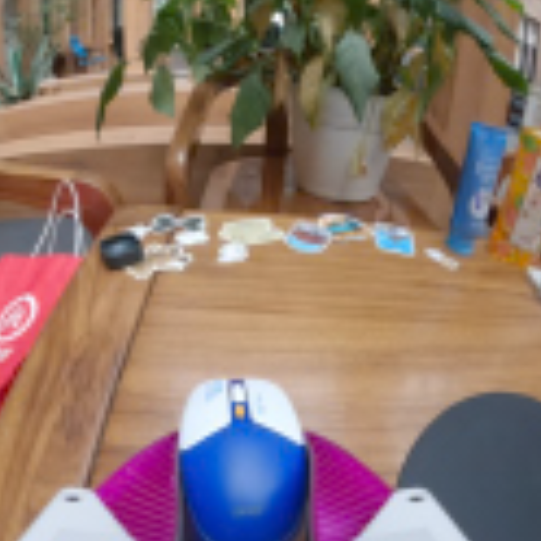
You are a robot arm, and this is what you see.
**Depth of point (71, 434) from the viewer?**
0.200 m.

**Tell me the distance between point (460, 119) and point (508, 517).**
1.551 m.

**how far point (429, 172) from point (311, 355)**
1.395 m.

**How far off is point (311, 355) from whoever took this picture?**
0.280 m.

**Depth estimate for point (429, 172), please.**
1.435 m.

**How far back from the lens is point (460, 119)?**
1.347 m.

